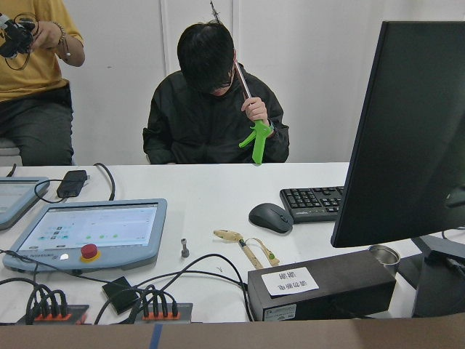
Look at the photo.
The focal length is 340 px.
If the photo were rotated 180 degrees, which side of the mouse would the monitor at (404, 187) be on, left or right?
Left.
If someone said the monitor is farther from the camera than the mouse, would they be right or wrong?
Wrong.
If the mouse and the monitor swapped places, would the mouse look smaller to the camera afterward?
No.
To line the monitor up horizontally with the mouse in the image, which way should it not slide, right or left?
Right.
